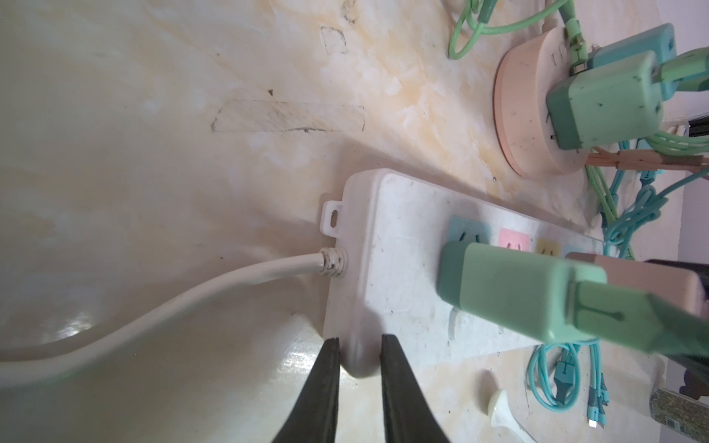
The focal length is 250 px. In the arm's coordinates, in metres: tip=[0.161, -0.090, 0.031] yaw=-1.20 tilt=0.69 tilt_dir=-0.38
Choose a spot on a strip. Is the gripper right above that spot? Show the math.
Strip: pixel (403, 237)
Going straight down, the gripper lands at: (356, 353)
Error right in the picture ≈ 0.021 m
Error up in the picture ≈ 0.040 m
Picture right, in the arm's axes = (cos(yaw), sin(yaw)) = (cos(-1.20), sin(-1.20)) = (0.362, -0.932)
Picture up, in the arm's axes = (-sin(yaw), cos(yaw)) = (0.932, 0.362)
Move = error right × picture right + error up × picture up = 0.021 × (0.362, -0.932) + 0.040 × (0.932, 0.362) = (0.045, -0.005) m
New position = tip + move = (0.161, -0.090) + (0.045, -0.005) = (0.206, -0.095) m
Distance to move = √(0.045² + (-0.005)²) = 0.045 m
Lined up (within 0.02 m)? 0.045 ≥ 0.02, so no
